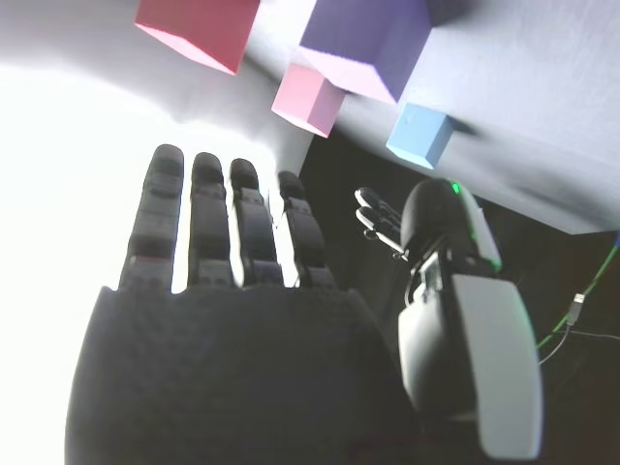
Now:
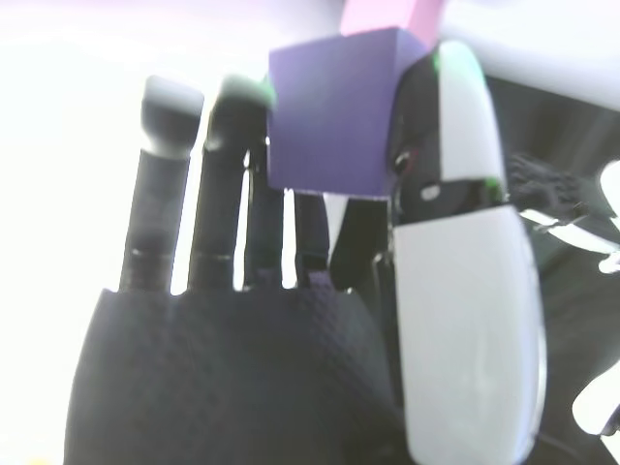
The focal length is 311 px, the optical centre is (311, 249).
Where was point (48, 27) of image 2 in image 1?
[57, 62]
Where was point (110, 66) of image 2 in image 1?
[94, 96]
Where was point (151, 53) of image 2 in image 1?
[126, 94]
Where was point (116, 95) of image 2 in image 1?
[93, 117]
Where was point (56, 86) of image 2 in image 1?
[50, 101]
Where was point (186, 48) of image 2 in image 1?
[153, 96]
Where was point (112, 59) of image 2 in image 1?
[96, 92]
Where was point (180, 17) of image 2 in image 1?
[153, 75]
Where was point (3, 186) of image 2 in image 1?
out of view
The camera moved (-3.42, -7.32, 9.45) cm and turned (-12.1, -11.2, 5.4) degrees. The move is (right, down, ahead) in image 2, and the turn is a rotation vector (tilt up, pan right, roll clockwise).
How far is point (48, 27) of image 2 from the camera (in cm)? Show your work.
In image 1: (57, 62)
Lens distortion: too large to triangulate
Depth ~ 20.6 cm
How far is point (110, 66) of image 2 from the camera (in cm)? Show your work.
In image 1: (94, 96)
Lens distortion: too large to triangulate
Depth ~ 24.6 cm
